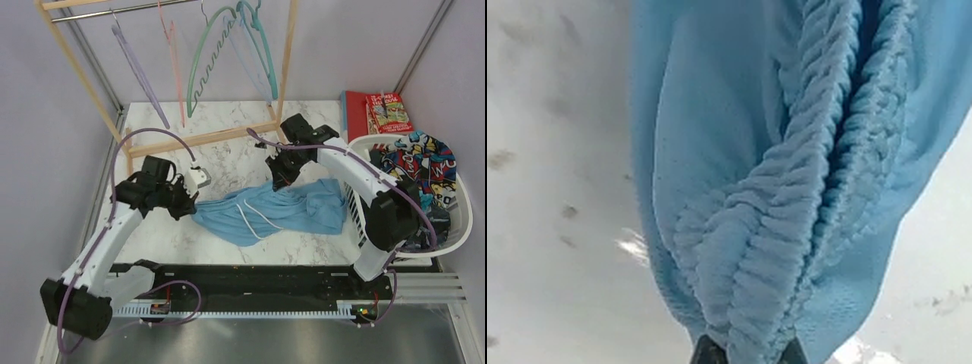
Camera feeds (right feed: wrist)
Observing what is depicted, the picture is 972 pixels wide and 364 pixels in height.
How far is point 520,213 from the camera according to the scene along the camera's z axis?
0.273 meters

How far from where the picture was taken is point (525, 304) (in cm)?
27.6

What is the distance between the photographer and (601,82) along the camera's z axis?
27.0 cm

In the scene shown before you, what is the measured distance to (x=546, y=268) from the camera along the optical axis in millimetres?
275

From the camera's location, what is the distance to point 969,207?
279mm

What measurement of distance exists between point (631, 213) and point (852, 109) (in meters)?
0.147

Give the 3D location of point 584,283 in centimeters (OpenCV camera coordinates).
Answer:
(-5.9, 4.2, 27.6)

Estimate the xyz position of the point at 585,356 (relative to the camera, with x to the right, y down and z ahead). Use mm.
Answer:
(-60, 73, 279)

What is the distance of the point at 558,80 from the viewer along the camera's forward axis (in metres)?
0.270

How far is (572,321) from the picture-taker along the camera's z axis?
277mm

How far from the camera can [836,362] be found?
0.282m

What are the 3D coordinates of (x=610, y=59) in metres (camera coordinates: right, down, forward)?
(-0.045, -0.046, 0.270)

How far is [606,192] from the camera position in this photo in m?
0.274
